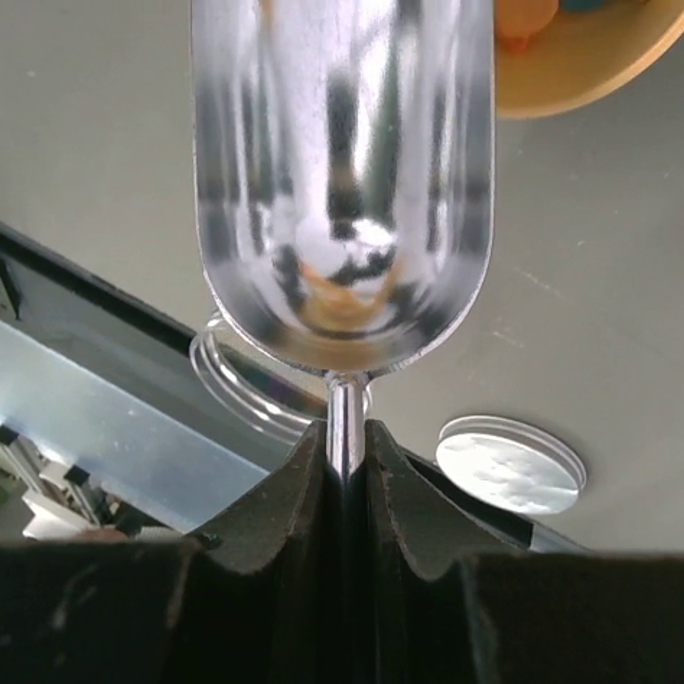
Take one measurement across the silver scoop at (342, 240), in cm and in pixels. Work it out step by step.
Real size ~ 6.0 cm
Endpoints: (199, 240), (491, 240)
Size in the image = 491 - 199 = 292 px
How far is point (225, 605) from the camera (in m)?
0.043
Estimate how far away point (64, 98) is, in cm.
25.4
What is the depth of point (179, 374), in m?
0.426
